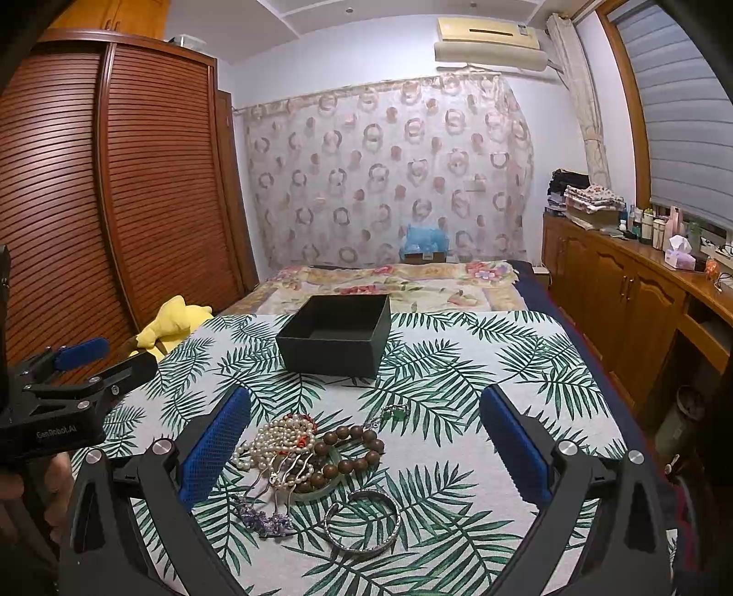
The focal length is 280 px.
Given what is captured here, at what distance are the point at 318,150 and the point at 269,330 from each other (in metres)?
1.977

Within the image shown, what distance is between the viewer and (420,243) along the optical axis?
2.095 meters

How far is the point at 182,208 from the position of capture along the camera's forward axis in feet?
3.297

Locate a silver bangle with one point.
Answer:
(364, 523)

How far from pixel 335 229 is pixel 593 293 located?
1930 mm

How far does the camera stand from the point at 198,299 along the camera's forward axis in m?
1.152

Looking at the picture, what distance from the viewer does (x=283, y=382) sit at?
35.5 cm

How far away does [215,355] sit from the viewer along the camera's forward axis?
0.429m

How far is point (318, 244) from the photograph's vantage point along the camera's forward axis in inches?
91.03

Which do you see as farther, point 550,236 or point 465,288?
point 550,236

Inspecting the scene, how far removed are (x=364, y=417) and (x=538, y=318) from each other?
0.327 metres

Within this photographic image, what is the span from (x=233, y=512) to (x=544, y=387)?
35.4cm

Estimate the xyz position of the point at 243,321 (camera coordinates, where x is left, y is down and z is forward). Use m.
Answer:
(0.246, 0.024, 0.535)

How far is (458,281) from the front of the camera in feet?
4.345

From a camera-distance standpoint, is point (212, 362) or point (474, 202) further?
point (474, 202)

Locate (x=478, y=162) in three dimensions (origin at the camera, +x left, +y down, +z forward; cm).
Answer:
(-85.0, -109.6, 178.0)

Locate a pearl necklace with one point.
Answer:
(280, 438)

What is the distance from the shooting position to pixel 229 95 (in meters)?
1.770

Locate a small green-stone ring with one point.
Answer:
[396, 411]

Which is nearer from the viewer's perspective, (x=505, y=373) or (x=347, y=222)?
(x=505, y=373)
